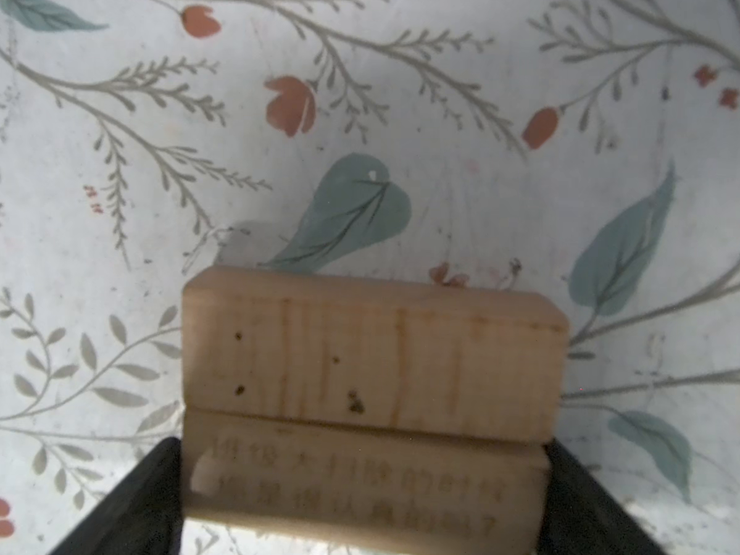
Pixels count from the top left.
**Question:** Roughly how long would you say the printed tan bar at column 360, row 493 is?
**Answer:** Roughly 7.3cm.

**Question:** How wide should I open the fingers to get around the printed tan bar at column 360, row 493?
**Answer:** Roughly 2.3cm.

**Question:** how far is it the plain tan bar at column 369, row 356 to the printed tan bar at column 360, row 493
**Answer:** Roughly 2.7cm.

